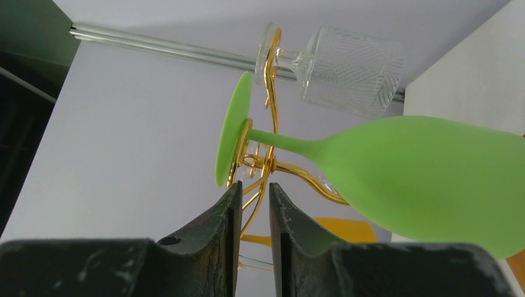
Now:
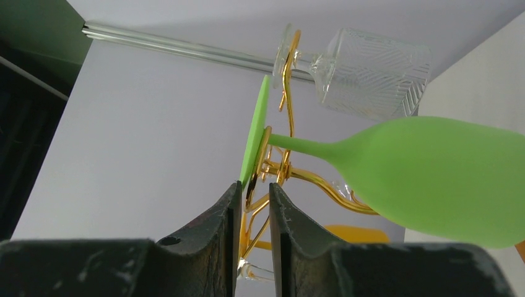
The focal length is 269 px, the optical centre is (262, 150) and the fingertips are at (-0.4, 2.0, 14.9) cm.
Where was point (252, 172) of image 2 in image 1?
[232, 162]
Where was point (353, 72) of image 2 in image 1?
[330, 68]
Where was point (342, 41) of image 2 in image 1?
[320, 38]
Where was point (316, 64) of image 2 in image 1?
[296, 60]
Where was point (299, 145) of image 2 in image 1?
[282, 141]
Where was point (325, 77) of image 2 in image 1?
[305, 72]
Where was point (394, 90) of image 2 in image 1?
[369, 84]
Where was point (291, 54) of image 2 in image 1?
[271, 51]
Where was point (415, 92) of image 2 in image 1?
[390, 86]
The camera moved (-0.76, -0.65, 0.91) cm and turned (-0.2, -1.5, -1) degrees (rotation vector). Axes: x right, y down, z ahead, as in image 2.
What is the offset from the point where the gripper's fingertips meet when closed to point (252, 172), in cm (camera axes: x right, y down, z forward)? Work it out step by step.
In image 1: (232, 162)
Lens distortion: small
Corrected for the turn = (232, 162) rotated by (0.2, 1.5, 1) degrees = (239, 161)
Shift in x = 239 − 252 = -13 px
Pixels from centre = 239 − 262 = -23 px
Depth = (focal length × move right − pixels from centre × move ahead) / shift = (269 × (-0.76) − (-23) × 0.91) / (-13) = (-204.44 − (-20.93)) / (-13) = -183.51 / (-13) = 14.1 cm
Right of the camera = (x − centre x) × depth / focal length = (252 − 262) × 14.1 / 269 = -0.5 cm
Down from the camera = (y − centre y) × depth / focal length = (172 − 150) × 14.1 / 269 = 1.2 cm
From the fingertips = (right, down, depth) − fingertips = (-0.5, 1.2, 14.1) − (-0.4, 2.0, 14.9) = (-0.1, -0.8, -0.8) cm
Between the fingers? maybe
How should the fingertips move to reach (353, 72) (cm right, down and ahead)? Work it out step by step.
In image 1: (330, 68)
Lens distortion: small
Corrected for the turn = (330, 68) rotated by (0.2, 1.5, 1) degrees = (339, 68)
Shift in x = 339 − 353 = -14 px
Pixels from centre = 339 − 262 = 77 px
Depth = (focal length × move right − pixels from centre × move ahead) / shift = (269 × (-0.76) − 77 × 0.91) / (-14) = (-204.44 − 70.07) / (-14) = -274.51 / (-14) = 19.6 cm
Right of the camera = (x − centre x) × depth / focal length = (353 − 262) × 19.6 / 269 = 6.6 cm
Down from the camera = (y − centre y) × depth / focal length = (72 − 150) × 19.6 / 269 = -5.7 cm
From the fingertips = (right, down, depth) − fingertips = (6.6, -5.7, 19.6) − (-0.4, 2.0, 14.9) = (7.0, -7.7, 4.7) cm
Between the fingers? no
